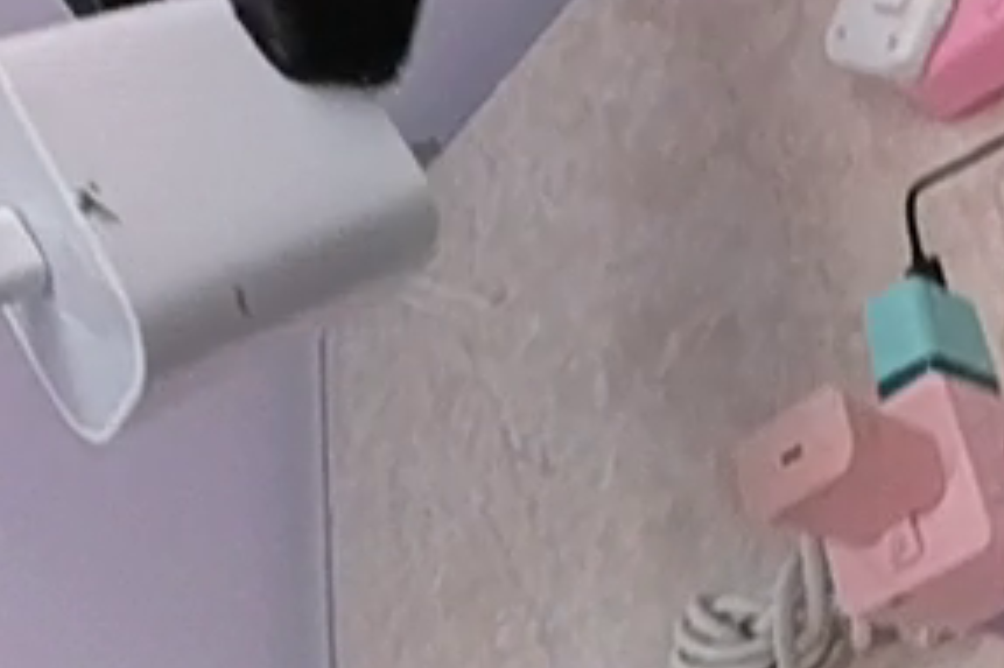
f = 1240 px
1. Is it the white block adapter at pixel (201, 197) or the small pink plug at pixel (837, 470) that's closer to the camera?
white block adapter
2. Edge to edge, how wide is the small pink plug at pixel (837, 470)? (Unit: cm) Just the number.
5.2
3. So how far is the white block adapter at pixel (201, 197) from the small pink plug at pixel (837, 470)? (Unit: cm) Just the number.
23.6
